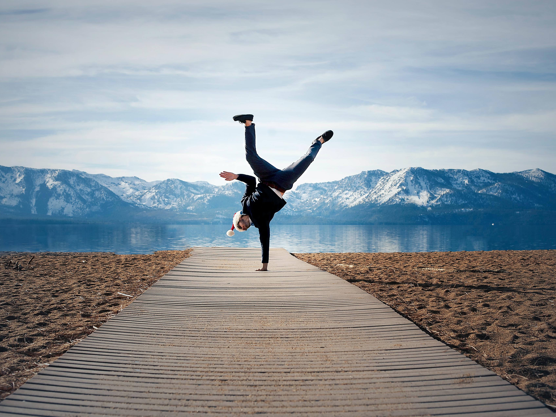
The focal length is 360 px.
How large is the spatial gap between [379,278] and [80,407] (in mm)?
9363

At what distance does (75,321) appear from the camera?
625 cm

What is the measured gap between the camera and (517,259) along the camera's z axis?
14.6 meters

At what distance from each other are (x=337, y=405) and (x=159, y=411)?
1506mm

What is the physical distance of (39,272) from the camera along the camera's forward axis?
11.9m

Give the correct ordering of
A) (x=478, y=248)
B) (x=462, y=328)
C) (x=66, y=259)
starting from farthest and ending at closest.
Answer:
(x=478, y=248) > (x=66, y=259) > (x=462, y=328)

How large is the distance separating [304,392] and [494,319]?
4661 mm

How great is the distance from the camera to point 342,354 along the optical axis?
4190mm

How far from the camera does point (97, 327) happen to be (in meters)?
5.45

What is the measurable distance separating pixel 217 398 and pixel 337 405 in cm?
106

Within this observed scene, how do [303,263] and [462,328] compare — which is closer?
[462,328]

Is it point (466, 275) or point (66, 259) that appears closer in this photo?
point (466, 275)

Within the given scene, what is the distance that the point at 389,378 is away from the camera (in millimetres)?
3576

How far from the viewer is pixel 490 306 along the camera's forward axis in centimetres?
721

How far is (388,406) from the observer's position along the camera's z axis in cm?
307

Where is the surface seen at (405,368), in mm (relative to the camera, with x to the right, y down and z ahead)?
(1364, 1715, 3815)

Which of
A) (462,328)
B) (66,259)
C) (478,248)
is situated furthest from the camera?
(478,248)

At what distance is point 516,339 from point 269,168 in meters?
5.96

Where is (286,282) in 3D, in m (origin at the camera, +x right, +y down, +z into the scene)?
(0.21, 1.79, 8.63)

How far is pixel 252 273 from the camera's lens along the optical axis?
991 cm

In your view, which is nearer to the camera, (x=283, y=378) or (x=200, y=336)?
(x=283, y=378)

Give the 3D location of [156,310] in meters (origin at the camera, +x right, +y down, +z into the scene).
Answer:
(-2.05, 1.72, 6.04)

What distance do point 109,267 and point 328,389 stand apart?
11968 mm
